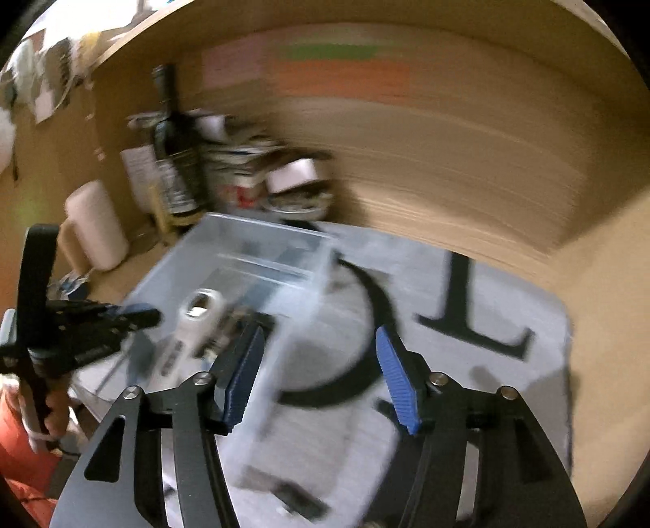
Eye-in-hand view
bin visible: Yes.
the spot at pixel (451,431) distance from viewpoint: 0.05 m.
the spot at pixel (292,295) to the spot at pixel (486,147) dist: 0.34 m.
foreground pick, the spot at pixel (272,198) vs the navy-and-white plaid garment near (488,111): No navy-and-white plaid garment in view.
